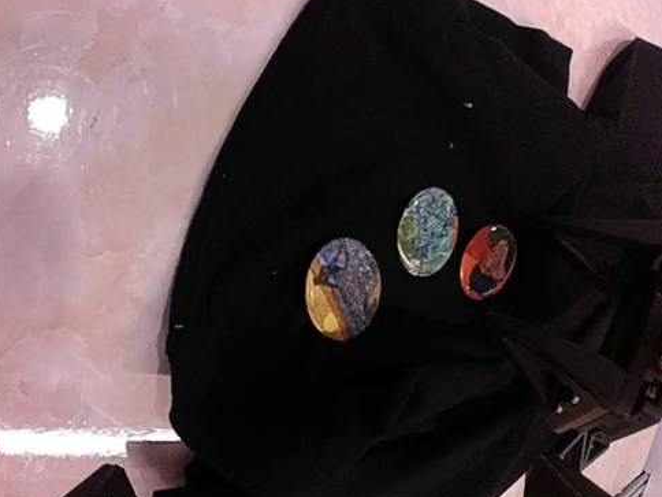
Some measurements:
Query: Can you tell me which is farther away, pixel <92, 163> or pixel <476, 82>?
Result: pixel <476, 82>
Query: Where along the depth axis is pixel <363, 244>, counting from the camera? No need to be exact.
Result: approximately 0.20 m
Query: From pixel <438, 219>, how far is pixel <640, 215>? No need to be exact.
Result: approximately 0.31 m
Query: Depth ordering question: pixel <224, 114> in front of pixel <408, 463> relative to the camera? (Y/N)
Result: Y
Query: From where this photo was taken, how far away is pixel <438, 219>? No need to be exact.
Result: approximately 0.22 m
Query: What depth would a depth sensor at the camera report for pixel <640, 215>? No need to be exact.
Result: approximately 0.40 m
